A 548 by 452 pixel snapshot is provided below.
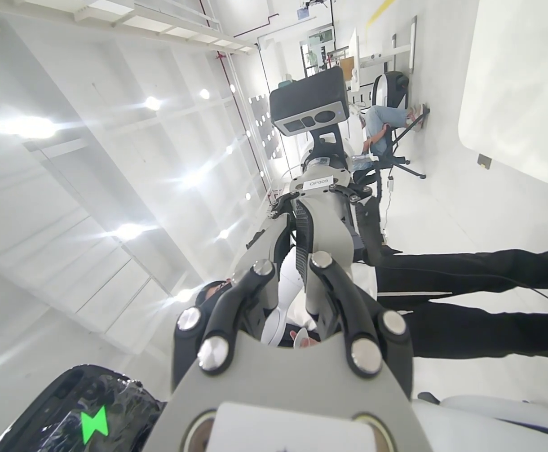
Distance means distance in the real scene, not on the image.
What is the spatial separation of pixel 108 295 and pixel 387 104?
5.952 m

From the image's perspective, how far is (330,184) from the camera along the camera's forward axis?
20.5 cm

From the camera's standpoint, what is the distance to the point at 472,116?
0.359 meters

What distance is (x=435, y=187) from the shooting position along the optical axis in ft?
6.085

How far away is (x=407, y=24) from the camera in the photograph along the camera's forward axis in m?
1.930

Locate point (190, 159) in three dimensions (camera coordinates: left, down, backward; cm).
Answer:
(213.7, -176.7, -530.9)

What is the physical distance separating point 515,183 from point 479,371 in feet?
4.462

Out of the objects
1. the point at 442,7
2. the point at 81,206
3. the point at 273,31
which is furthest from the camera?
the point at 273,31

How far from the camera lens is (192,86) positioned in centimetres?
534.0

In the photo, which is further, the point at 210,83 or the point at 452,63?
the point at 210,83

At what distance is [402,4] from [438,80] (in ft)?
4.334

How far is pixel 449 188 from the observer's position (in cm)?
161.8

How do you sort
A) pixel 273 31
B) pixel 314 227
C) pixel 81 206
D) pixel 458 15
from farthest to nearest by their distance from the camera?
pixel 273 31 > pixel 81 206 > pixel 458 15 > pixel 314 227

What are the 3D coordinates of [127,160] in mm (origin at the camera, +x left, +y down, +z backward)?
(2985, -1382, -4330)

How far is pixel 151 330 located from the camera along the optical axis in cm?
503.4

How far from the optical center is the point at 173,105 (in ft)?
16.393

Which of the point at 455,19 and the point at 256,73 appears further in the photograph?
the point at 256,73

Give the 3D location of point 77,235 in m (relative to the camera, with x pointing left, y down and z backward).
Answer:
(3.657, 0.141, -4.146)

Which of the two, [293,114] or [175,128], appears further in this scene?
[175,128]

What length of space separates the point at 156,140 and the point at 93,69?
1.483 meters

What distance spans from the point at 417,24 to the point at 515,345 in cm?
276.2

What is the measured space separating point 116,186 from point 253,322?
5.417 meters

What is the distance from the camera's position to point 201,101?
5.541 m
